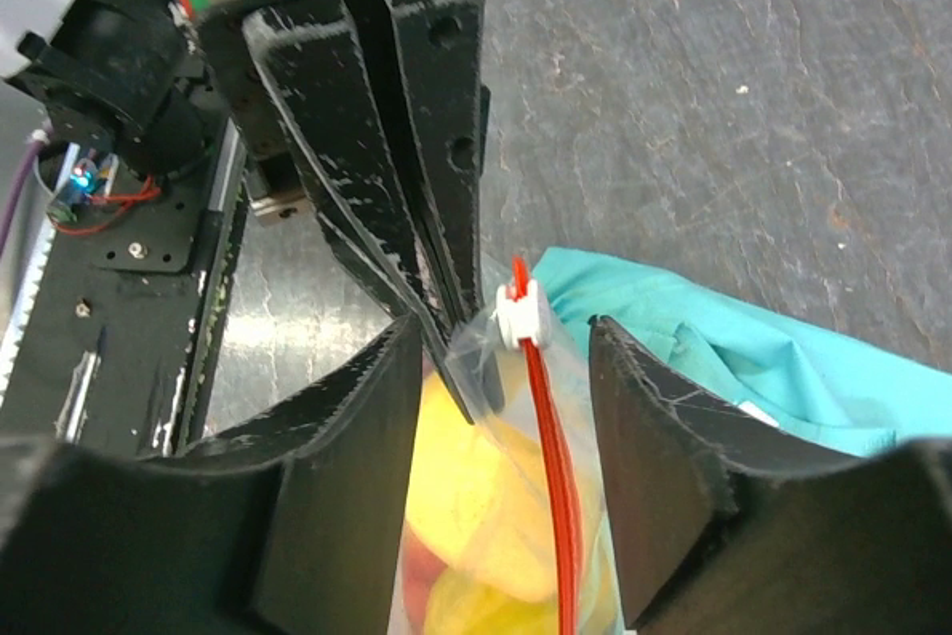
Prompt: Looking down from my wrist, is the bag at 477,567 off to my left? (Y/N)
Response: Y

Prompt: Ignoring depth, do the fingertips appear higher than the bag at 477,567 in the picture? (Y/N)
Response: Y

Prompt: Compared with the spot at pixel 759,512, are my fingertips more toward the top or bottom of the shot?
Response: top

